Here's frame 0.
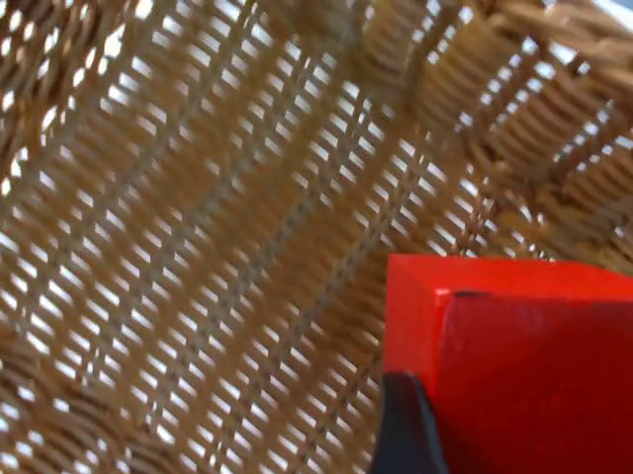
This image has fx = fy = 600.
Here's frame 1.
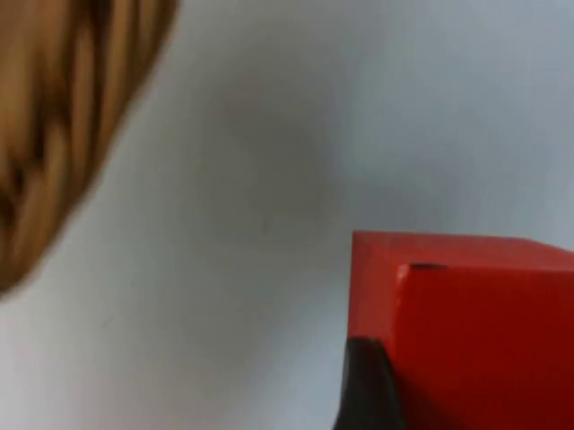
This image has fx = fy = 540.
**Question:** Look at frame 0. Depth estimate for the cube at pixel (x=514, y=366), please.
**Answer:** approx. 10.9 centimetres

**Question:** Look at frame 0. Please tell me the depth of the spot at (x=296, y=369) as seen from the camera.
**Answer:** approx. 22.0 centimetres

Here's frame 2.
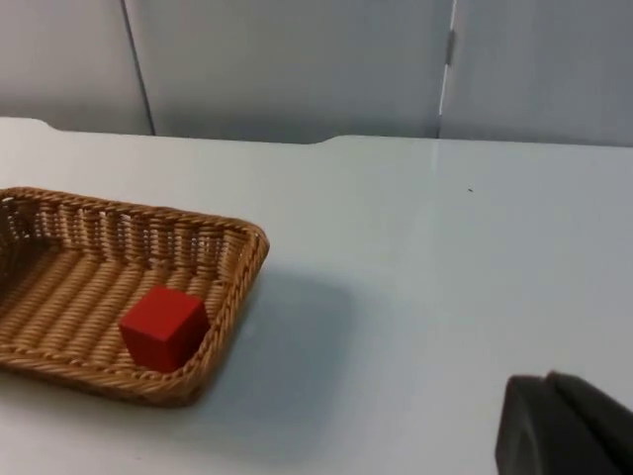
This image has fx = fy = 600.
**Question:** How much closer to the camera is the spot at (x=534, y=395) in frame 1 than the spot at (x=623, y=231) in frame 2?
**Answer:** 54.9 centimetres

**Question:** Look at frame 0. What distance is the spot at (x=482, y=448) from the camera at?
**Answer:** approx. 11.0 centimetres

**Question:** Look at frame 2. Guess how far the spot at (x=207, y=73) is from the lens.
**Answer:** approx. 80.1 centimetres

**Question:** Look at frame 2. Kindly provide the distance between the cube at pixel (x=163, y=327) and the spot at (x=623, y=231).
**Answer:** approx. 49.5 centimetres

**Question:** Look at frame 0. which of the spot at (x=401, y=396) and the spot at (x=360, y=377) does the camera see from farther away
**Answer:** the spot at (x=360, y=377)

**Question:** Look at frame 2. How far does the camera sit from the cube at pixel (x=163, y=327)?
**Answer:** approx. 47.3 centimetres

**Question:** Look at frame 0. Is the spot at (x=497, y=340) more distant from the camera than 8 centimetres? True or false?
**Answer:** true

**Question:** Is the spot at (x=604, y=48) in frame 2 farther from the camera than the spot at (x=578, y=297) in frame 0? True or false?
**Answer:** true

